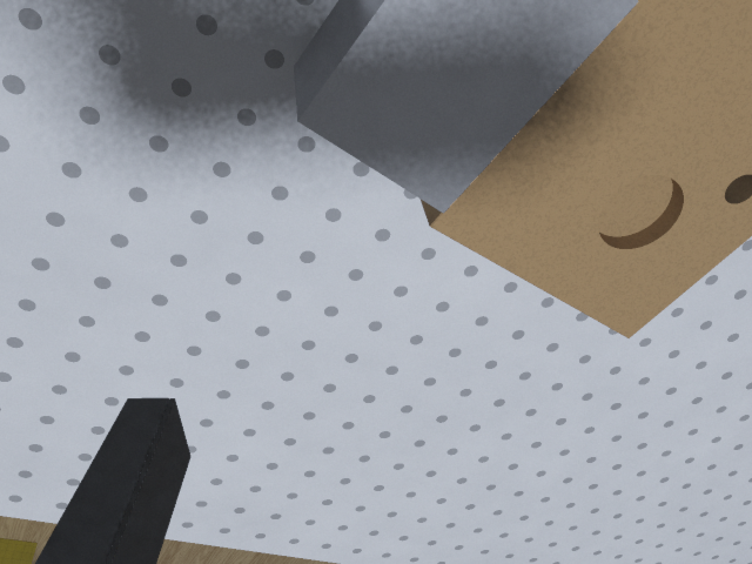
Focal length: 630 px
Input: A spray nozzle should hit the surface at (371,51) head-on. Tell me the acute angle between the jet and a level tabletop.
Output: 90 degrees
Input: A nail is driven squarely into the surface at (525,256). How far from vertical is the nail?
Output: 0 degrees
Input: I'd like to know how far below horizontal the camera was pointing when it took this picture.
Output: 50 degrees
